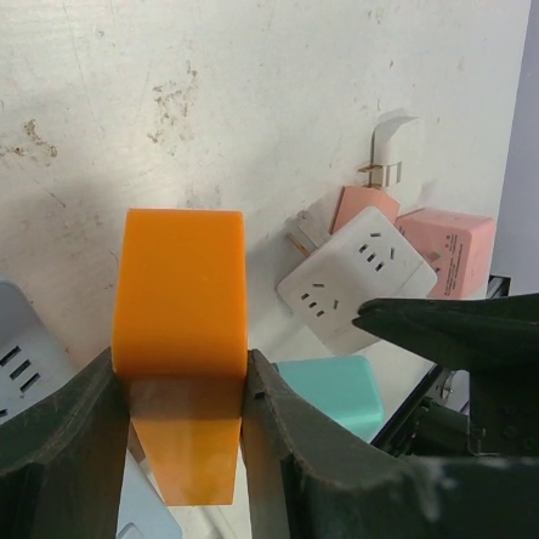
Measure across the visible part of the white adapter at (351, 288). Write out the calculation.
True span ≈ 7.2 cm
Edges: (309, 327), (406, 240)
Span in the image = sqrt((406 - 309)^2 + (327 - 240)^2) = 130 px
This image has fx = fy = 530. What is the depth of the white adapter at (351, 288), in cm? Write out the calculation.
Distance = focal length * true span / span in the image = 530 * 7.2 / 130 = 29.4 cm
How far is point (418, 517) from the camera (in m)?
0.033
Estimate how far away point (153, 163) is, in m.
0.220
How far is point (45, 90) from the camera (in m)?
0.177
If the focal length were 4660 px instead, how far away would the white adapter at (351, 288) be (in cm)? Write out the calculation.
Distance = focal length * true span / span in the image = 4660 * 7.2 / 130 = 258.1 cm
